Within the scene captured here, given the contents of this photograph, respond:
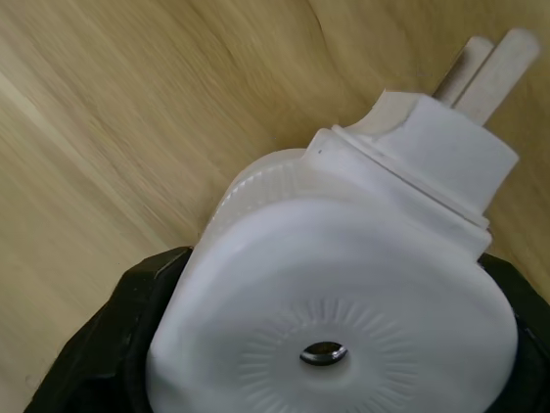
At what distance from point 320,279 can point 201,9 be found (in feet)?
0.261

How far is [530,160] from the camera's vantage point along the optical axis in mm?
107

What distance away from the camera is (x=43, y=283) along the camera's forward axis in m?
0.118

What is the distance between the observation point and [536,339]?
60mm

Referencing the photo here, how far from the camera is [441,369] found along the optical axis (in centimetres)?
6.3

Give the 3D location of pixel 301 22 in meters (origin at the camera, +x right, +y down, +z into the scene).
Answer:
(0.007, -0.048, 0.101)

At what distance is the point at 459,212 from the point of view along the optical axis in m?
0.065

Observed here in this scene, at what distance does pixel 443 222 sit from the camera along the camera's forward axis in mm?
63

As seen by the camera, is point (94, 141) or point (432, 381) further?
point (94, 141)

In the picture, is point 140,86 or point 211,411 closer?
point 211,411

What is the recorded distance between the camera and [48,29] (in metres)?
0.102

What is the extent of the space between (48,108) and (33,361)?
82 mm

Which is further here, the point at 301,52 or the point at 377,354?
the point at 301,52

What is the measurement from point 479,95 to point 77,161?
10.2 cm

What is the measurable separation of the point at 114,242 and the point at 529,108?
0.408 ft

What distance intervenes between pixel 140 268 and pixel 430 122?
61mm

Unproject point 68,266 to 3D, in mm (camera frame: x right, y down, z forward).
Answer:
(-63, 18, 116)

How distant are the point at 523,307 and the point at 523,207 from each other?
55 millimetres

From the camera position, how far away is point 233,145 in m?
0.108

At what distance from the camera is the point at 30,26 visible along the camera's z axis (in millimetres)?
102

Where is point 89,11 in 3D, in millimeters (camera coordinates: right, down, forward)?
(-49, -51, 101)
